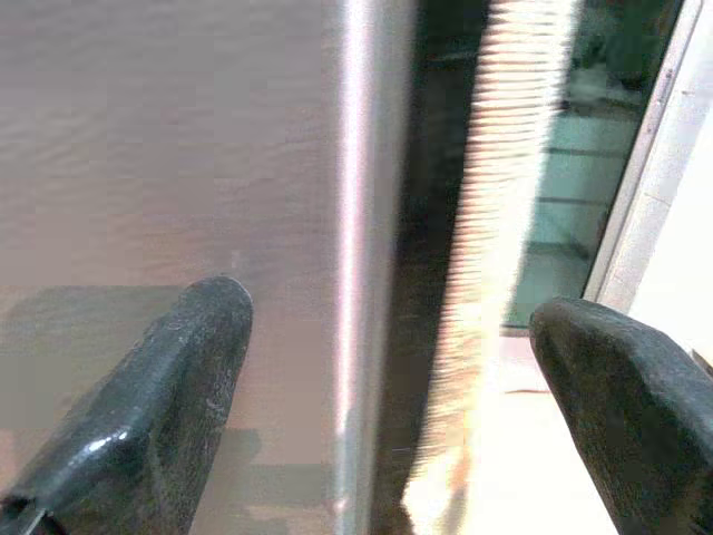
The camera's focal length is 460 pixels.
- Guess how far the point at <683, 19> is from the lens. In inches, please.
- ~39.7 inches
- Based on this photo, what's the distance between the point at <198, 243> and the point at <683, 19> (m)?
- ~1.303 metres
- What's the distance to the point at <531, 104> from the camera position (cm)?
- ~9.2 centimetres
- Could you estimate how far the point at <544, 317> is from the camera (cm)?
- ~9.8 centimetres
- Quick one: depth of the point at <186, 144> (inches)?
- ~3.6 inches
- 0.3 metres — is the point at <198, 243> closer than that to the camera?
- Yep
